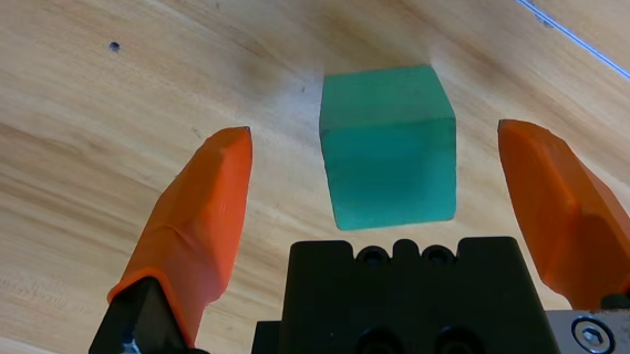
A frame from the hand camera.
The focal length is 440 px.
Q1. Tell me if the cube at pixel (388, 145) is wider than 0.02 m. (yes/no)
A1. yes

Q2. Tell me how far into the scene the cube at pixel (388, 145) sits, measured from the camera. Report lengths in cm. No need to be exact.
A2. approx. 13 cm

